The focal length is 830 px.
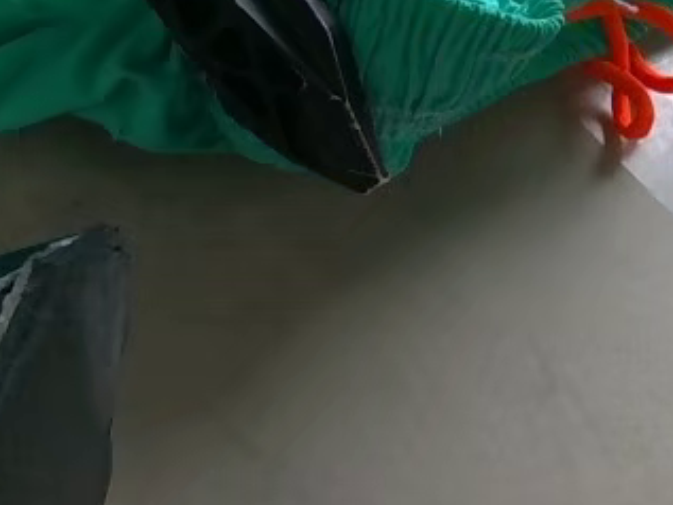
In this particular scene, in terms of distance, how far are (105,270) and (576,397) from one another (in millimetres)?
141

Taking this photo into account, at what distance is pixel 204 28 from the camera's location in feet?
0.513

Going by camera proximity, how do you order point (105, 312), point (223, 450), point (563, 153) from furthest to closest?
point (563, 153) > point (223, 450) > point (105, 312)

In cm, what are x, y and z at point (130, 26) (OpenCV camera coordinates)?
(-4.7, -5.1, 18.6)

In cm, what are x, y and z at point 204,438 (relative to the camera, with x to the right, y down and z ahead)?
(-2.7, 3.7, 17.3)

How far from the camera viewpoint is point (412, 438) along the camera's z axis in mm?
186

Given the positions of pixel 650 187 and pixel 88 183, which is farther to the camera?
pixel 650 187

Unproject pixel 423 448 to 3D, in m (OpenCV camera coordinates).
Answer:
(0.018, 0.042, 0.185)

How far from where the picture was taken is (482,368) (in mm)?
198

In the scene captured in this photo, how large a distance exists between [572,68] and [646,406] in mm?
103

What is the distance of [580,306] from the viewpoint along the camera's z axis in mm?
213

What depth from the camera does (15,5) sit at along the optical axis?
180mm

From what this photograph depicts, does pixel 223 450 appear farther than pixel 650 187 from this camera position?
No

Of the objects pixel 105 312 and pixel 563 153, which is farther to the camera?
pixel 563 153

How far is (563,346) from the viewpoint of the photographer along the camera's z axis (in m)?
0.207

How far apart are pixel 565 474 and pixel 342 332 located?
5.9 centimetres

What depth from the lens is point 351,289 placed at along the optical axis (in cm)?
19.6

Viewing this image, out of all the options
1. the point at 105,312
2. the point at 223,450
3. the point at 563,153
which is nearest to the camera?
the point at 105,312

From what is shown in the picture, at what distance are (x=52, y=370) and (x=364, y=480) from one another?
0.371ft

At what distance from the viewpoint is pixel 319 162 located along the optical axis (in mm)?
164

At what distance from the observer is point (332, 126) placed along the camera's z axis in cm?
15.8

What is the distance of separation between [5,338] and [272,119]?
97 mm

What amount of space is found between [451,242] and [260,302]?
52 millimetres
